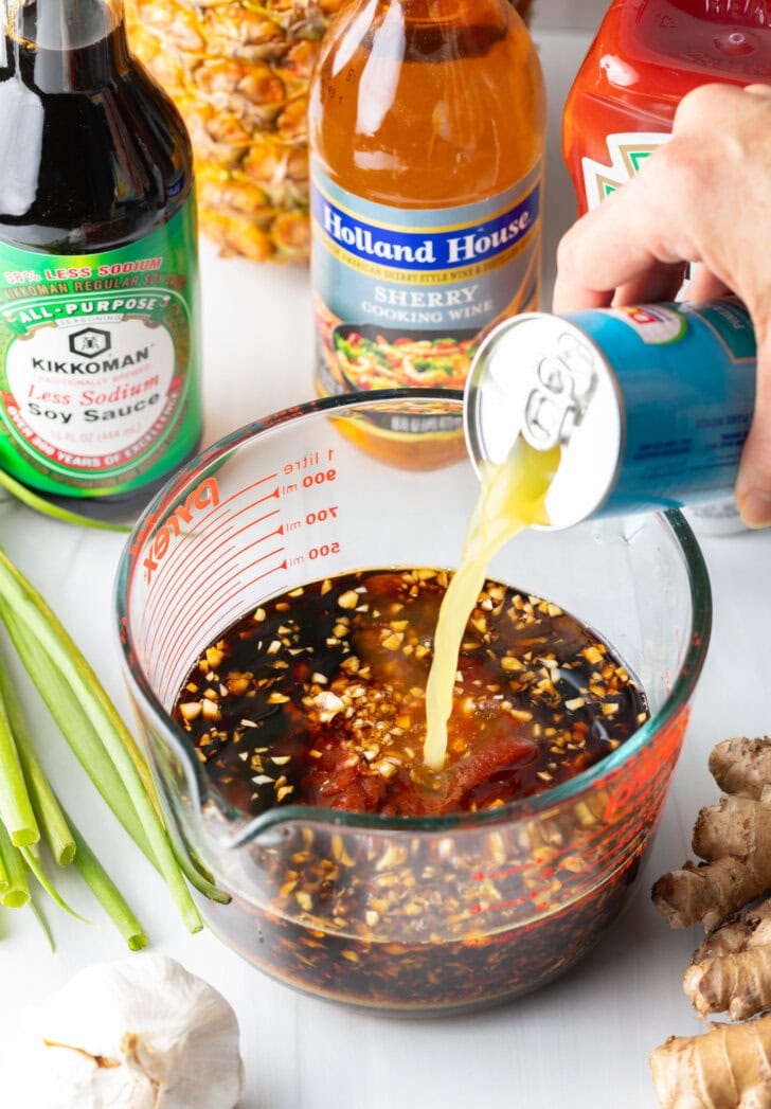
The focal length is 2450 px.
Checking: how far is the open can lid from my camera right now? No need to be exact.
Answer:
About 60 cm.
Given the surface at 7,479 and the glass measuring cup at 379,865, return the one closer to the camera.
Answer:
The glass measuring cup at 379,865 is the nearer one.
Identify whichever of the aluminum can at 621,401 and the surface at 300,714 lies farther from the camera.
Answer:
The surface at 300,714.
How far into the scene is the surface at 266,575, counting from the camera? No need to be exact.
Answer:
73 cm, roughly.
